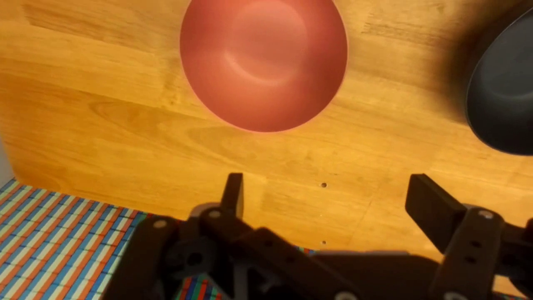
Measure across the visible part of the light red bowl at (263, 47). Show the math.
Real size ≈ 17.0 cm
Opposite edges: (183, 66), (345, 66)
Size in the image = 345 - 183 = 162 px
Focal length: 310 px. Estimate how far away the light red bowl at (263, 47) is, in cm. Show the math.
Depth = focal length · real size / size in the image = 310 · 17.0 / 162 = 32.5 cm
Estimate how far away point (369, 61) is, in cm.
35.7
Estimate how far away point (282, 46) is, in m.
0.357
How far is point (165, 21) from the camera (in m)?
0.358
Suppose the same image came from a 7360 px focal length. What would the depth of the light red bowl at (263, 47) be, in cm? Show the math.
Depth = focal length · real size / size in the image = 7360 · 17.0 / 162 = 772.3 cm
